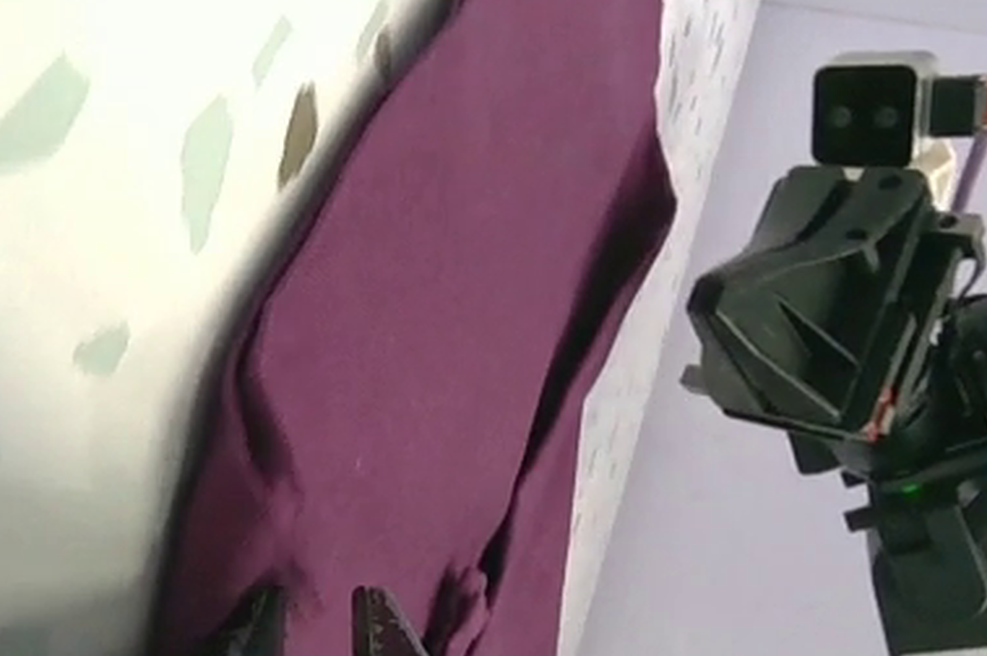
The gripper must shift which way to line up with the cloth at column 436, row 316, left or right? Reply in plain English.
The answer is right.

Would the hand remain short of the cloth at column 436, row 316 following a 0.04 m forward move along its axis? Answer yes or no.
yes

